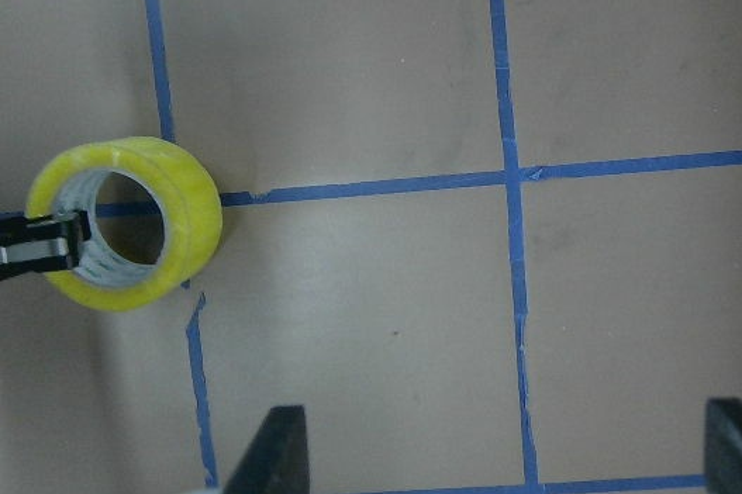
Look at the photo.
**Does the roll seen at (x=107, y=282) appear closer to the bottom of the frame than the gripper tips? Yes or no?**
No

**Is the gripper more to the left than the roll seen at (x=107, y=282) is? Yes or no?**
No

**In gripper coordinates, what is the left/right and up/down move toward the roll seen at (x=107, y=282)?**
Left 0.244 meters / down 0.041 meters

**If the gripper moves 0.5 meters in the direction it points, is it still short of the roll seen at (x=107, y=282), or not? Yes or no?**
No

